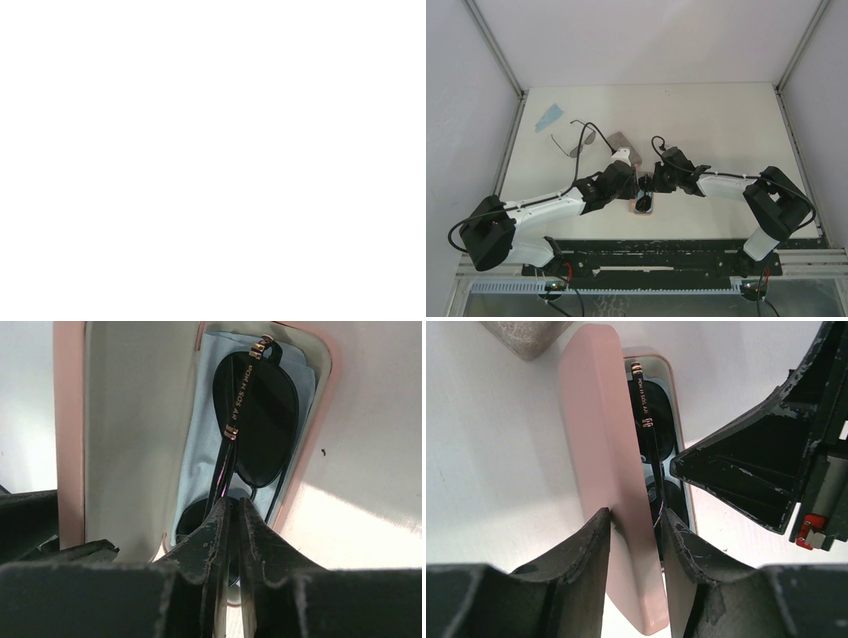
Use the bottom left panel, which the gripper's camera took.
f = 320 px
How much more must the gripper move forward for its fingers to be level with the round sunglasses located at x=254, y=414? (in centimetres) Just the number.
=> 2.8
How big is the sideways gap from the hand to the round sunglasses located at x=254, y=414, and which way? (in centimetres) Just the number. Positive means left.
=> -1.0
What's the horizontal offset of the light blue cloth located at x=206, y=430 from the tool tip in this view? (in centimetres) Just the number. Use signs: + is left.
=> 1.5
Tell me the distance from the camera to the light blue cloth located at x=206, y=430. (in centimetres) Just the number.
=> 17.2
